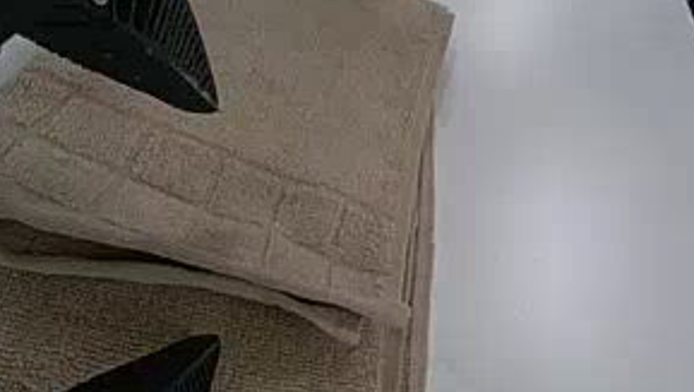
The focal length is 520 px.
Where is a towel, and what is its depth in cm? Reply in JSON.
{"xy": [250, 200], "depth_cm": 22.9}
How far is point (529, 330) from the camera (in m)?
0.268
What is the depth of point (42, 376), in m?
0.175
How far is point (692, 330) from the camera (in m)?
0.316
